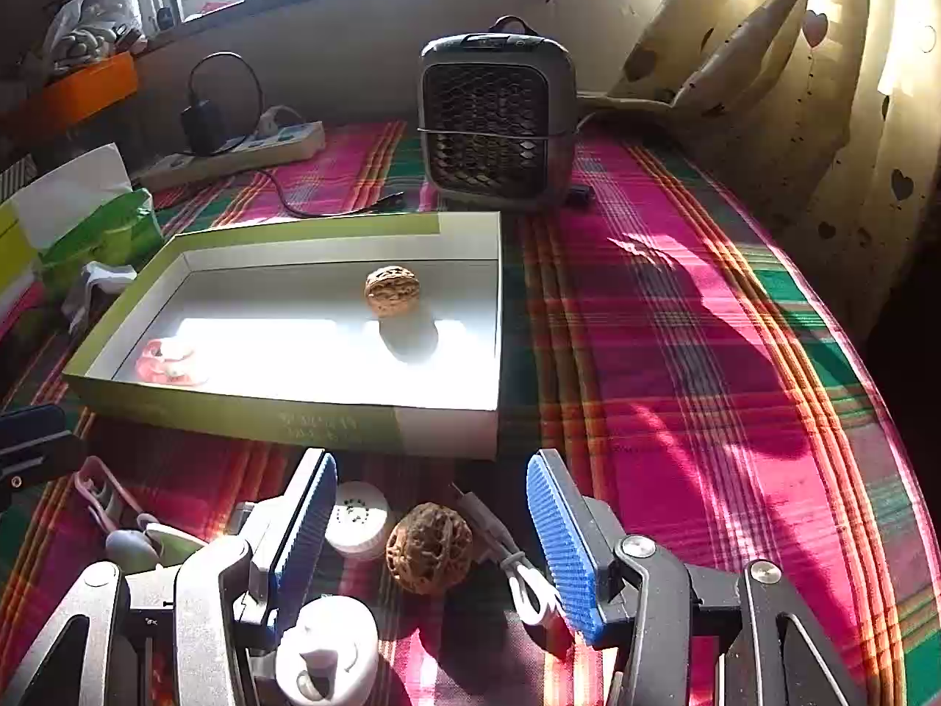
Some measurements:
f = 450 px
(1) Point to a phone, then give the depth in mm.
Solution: I can't spot any phone.
(2) Give the pixel coordinates of a white round holder.
Solution: (328,658)
(3) Give your best guess for how wide the walnut seen at (391,290) is. No need to be exact. Reply in plain English.
Solution: Somewhere near 30 millimeters.
